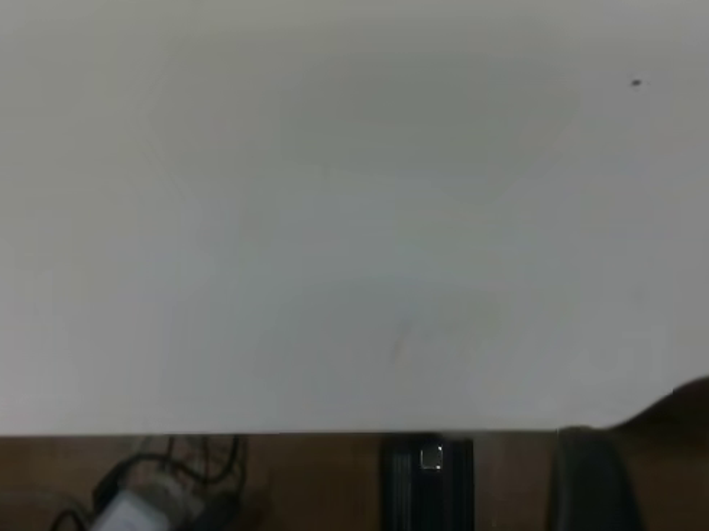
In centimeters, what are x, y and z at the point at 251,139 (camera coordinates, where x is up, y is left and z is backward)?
(5.8, 4.7, -41.3)

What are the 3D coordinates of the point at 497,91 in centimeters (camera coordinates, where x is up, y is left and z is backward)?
(8.1, -6.6, -41.0)

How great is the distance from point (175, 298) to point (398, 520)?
2.721 ft

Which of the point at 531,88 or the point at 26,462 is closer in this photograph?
the point at 531,88

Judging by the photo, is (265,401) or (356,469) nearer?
(265,401)

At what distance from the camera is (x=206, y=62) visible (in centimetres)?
42.1

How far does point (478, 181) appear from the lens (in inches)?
15.88

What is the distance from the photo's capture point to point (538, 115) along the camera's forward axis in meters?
0.41

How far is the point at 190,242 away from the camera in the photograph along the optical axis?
1.333ft

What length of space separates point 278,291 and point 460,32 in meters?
0.15

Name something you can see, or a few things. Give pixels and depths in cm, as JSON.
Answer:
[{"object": "black box", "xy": [426, 525], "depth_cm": 114.8}]

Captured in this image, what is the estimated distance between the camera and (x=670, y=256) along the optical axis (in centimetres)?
39.1

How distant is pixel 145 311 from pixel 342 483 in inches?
33.69

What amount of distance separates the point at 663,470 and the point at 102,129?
937 millimetres

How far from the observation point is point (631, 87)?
407 mm

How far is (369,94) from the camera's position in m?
0.41

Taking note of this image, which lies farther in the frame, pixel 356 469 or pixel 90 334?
pixel 356 469

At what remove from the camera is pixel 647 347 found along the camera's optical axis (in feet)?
1.26
